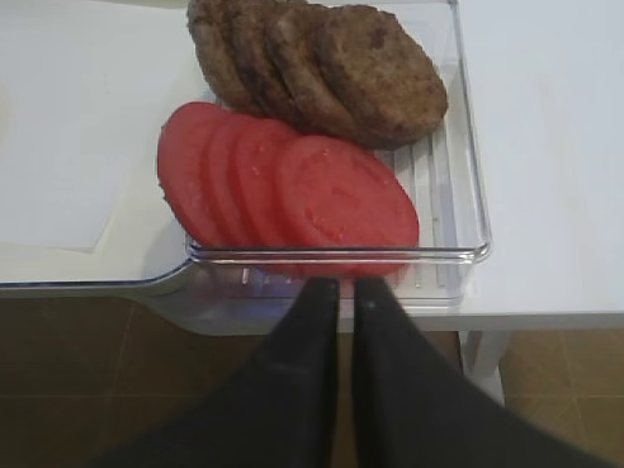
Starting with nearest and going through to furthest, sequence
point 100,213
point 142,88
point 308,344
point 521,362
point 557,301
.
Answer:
1. point 308,344
2. point 557,301
3. point 100,213
4. point 142,88
5. point 521,362

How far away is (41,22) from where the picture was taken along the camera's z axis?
0.443 meters

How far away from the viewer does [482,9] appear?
42.4 centimetres

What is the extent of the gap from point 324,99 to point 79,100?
17.7cm

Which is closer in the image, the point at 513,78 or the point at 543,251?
the point at 543,251

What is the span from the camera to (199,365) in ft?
3.746

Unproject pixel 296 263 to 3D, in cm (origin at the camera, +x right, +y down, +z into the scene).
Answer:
(-0.7, 1.2, 26.6)

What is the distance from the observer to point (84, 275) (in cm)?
32.7

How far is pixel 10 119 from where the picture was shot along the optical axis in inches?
15.54

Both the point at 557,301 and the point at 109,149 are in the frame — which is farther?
the point at 109,149

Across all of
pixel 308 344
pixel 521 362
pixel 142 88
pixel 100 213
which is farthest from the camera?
pixel 521 362

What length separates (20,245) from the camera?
34.1 cm

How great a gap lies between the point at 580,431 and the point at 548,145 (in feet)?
2.624

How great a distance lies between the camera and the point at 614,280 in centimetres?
30.1

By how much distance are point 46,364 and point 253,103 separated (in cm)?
99.7

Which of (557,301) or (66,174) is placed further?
(66,174)

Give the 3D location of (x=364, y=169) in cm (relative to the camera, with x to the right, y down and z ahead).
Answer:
(2.7, -3.3, 31.3)

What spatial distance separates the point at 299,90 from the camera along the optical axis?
12.26 inches

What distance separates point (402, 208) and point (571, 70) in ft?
0.554

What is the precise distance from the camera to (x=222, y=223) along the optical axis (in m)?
0.281

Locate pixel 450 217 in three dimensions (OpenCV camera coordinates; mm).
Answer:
(73, -9, 322)

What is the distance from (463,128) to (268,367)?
29.2 cm

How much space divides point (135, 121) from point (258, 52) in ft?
0.341
